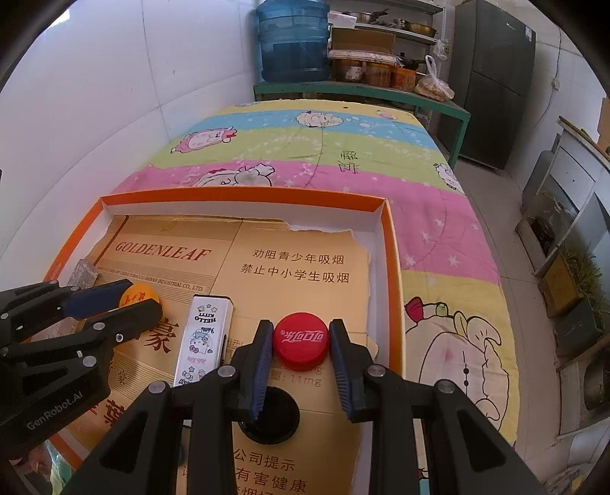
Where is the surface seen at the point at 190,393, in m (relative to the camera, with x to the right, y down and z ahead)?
(-0.040, 0.046, 0.069)

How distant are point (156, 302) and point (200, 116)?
53.1 centimetres

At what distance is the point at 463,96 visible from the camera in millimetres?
1036

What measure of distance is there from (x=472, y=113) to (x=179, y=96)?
184.8 centimetres

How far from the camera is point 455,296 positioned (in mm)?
144

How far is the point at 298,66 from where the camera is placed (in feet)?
2.031

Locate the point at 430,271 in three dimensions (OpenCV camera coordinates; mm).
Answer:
(96, 4, 158)

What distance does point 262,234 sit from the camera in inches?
7.01

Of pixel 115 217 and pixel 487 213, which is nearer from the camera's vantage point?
pixel 115 217

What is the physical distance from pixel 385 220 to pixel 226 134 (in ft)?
1.065

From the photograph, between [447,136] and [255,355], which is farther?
[447,136]

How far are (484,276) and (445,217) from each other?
0.073m

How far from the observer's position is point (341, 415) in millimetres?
102

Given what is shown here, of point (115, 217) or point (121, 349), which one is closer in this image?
point (121, 349)

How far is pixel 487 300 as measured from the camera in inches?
5.47

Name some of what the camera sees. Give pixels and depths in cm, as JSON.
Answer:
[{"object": "tin", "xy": [205, 339], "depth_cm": 11.4}, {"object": "black lid", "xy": [272, 417], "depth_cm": 9.3}, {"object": "red cap", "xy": [300, 341], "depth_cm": 11.4}, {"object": "orange tray", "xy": [392, 286], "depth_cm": 12.0}]

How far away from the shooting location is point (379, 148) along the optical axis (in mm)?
285

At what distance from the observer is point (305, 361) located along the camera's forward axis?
0.108 m
